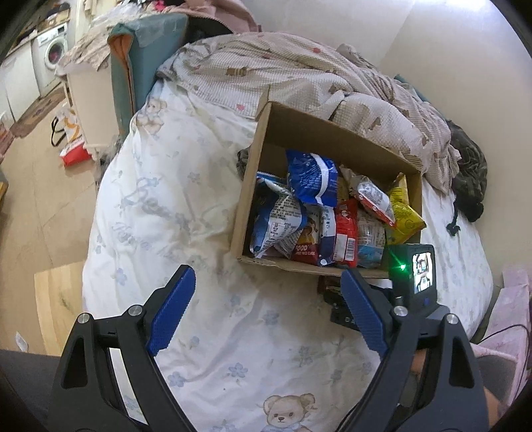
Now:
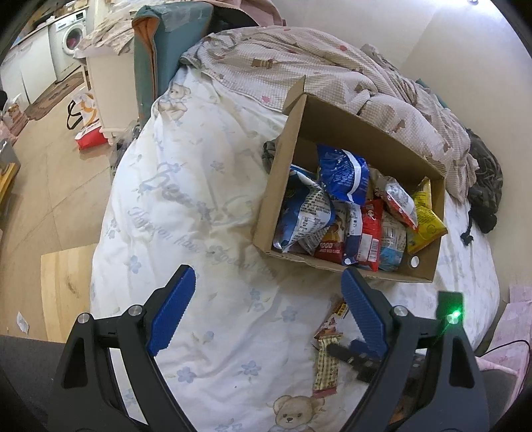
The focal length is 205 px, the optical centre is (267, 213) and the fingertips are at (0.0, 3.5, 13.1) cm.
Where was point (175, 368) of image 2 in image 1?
[166, 373]
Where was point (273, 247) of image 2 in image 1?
[246, 253]
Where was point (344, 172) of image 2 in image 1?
[312, 176]
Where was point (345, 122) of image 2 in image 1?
[313, 126]
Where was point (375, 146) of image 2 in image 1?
[346, 146]
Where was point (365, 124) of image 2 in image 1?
[334, 126]
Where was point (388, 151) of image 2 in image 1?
[361, 150]
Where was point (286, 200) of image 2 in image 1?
[258, 207]
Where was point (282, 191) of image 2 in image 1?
[249, 200]
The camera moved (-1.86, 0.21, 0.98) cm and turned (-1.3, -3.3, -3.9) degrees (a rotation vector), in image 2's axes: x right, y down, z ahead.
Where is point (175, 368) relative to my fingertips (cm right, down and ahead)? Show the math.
Match in image 1: (166, 373)
Lens distortion: too large to triangulate
Estimated depth: about 16.5 cm
Right of the camera: about -10.5 cm
Down from the camera: about 17.7 cm
Offset = (right, down, depth) - fingertips = (-10.5, 17.7, 16.5) - (0.0, 3.5, 13.1) = (-10.5, 14.2, 3.4) cm
If I closed now, would that point be between the fingertips? no
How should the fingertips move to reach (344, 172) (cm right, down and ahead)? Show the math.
Match in image 1: (312, 176)
Lens distortion: too large to triangulate
Estimated depth: about 21.1 cm
Right of the camera: about 8.5 cm
Down from the camera: about -4.4 cm
Offset = (right, down, depth) - fingertips = (8.5, -4.4, 21.1) - (0.0, 3.5, 13.1) = (8.5, -7.9, 8.0) cm
If I closed now, would that point be between the fingertips? no
